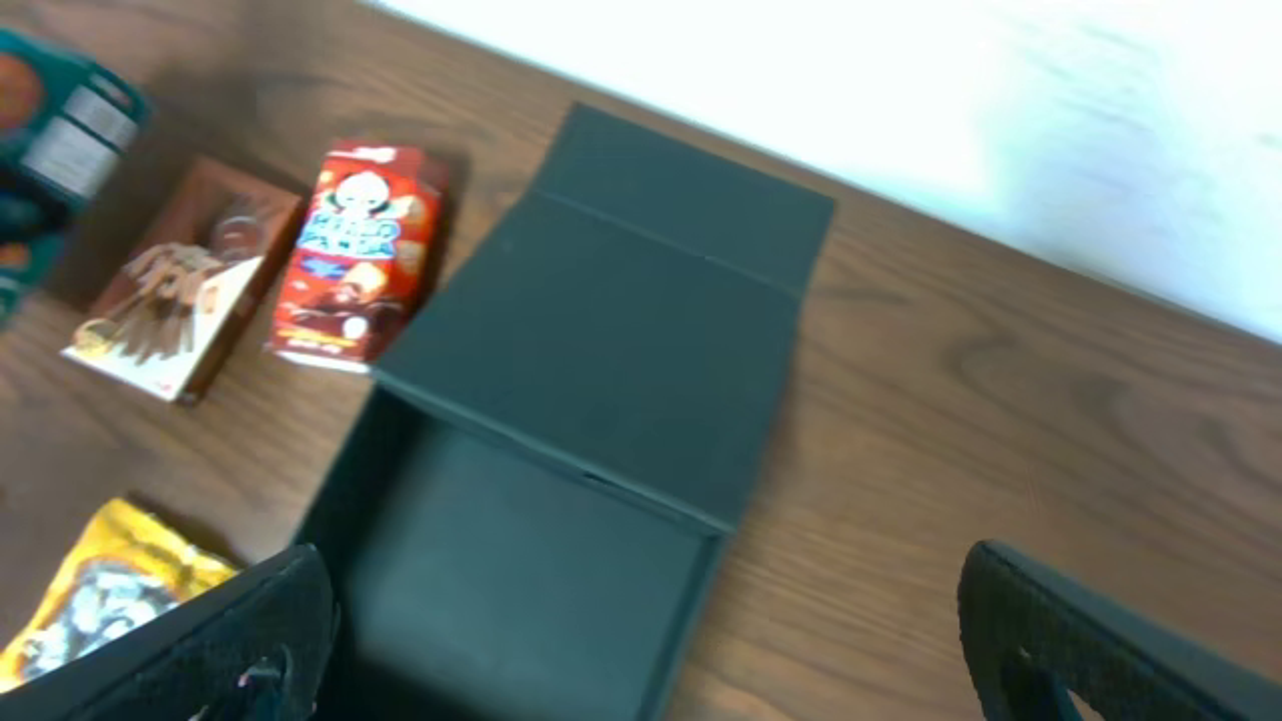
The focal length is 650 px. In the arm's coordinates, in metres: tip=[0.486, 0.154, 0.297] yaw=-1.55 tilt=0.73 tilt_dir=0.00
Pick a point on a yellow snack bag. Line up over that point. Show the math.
Yellow snack bag: at (131, 571)
Spot straight below the gripper: (626, 570)
Gap right in the picture ~ -0.276 m
Gap up in the picture ~ -0.002 m
Picture right, in the arm's axes = (cos(yaw), sin(yaw)) = (cos(-1.55), sin(-1.55)) = (0.021, -1.000)
Picture up, in the arm's axes = (-sin(yaw), cos(yaw)) = (1.000, 0.021)
Move = gap right * picture right + gap up * picture up = -0.276 * (0.021, -1.000) + (-0.002) * (1.000, 0.021) = (-0.008, 0.276) m
Goal = tip + move = (0.486, 0.154) + (-0.008, 0.276) = (0.478, 0.430) m
Length of the move = sqrt((-0.008)**2 + 0.276**2) = 0.276 m
Lined up before moving (within 0.02 m)? 0.276 >= 0.02, so no
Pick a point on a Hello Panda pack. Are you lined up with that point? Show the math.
Hello Panda pack: at (357, 261)
Spot straight below the gripper: (626, 570)
Gap right in the picture ~ -0.163 m
Gap up in the picture ~ 0.176 m
Picture right, in the arm's axes = (cos(yaw), sin(yaw)) = (cos(-1.55), sin(-1.55)) = (0.021, -1.000)
Picture up, in the arm's axes = (-sin(yaw), cos(yaw)) = (1.000, 0.021)
Move = gap right * picture right + gap up * picture up = -0.163 * (0.021, -1.000) + 0.176 * (1.000, 0.021) = (0.173, 0.167) m
Goal = tip + move = (0.486, 0.154) + (0.173, 0.167) = (0.659, 0.321) m
Length of the move = sqrt(0.173**2 + 0.167**2) = 0.240 m
Lined up (within 0.02 m)? 0.240 >= 0.02, so no
